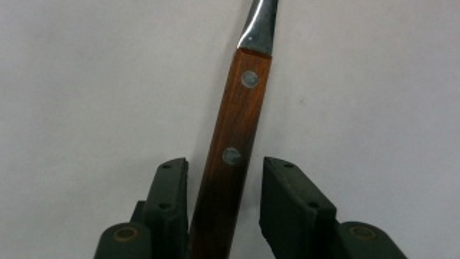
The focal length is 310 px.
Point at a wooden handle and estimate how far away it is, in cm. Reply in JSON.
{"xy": [213, 223], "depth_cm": 11.0}
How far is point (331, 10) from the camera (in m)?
0.117
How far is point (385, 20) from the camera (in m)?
0.118
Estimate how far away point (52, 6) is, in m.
0.113
